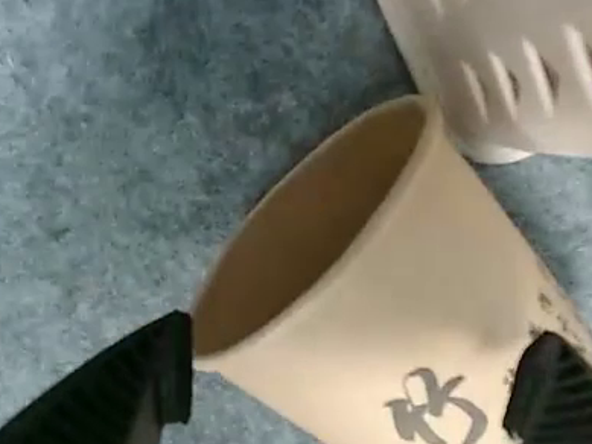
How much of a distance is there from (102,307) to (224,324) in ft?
0.140

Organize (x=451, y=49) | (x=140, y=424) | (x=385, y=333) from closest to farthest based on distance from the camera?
(x=140, y=424) < (x=385, y=333) < (x=451, y=49)

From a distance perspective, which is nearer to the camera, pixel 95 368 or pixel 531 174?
pixel 95 368

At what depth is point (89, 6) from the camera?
170 millimetres

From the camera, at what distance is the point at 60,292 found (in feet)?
0.601

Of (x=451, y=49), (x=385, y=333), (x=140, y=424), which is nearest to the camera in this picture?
(x=140, y=424)

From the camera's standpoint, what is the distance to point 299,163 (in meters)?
0.179

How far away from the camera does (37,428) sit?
0.304 ft

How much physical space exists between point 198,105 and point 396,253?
77 mm

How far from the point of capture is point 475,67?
157 mm

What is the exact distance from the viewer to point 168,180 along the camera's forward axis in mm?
180

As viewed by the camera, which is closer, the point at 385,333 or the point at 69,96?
the point at 385,333

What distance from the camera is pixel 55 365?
0.615ft

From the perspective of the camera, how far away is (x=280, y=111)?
7.11 inches

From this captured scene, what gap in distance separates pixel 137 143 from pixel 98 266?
0.116ft

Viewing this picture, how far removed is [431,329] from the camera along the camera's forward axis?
13.0cm

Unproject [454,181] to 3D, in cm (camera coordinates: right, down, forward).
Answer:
(3.0, -0.8, 13.6)

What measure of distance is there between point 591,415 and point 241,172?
4.17 inches

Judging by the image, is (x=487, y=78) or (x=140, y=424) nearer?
(x=140, y=424)

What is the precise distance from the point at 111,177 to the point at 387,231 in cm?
8.6

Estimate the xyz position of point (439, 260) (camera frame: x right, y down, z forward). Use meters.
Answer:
(0.026, 0.007, 0.130)

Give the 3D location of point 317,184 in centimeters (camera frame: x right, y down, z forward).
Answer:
(0.5, -1.0, 17.7)

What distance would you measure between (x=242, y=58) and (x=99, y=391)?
4.03 inches
